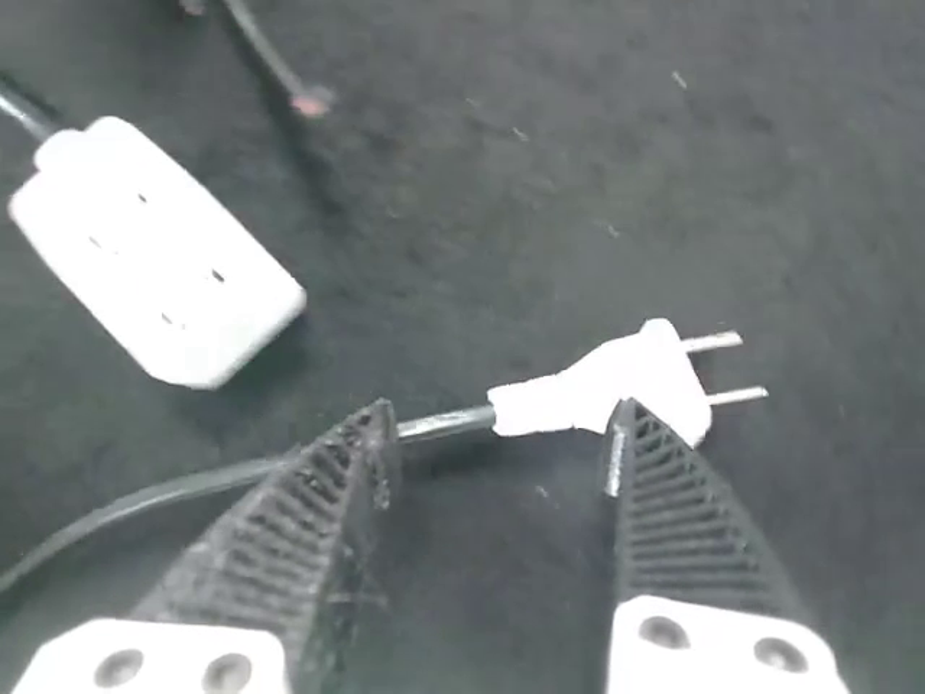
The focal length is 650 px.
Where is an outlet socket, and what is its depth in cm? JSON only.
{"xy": [153, 288], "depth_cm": 12.3}
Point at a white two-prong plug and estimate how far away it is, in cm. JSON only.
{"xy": [616, 391], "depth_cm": 13.3}
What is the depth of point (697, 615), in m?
0.077
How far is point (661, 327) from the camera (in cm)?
14.0
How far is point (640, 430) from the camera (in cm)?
11.7
